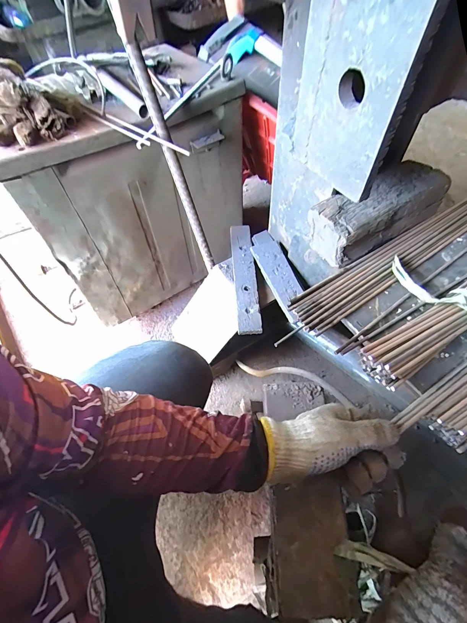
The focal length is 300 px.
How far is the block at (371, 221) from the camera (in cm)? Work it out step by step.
Edge pixels: (310, 246), (442, 171)
True size ≈ 25.2 cm
Size in pixels = √((442 − 310)² + (246 − 171)²) = 152 px
Depth = focal length × true size ÷ size in pixels = 300 × 25.2 ÷ 152 = 49.7 cm
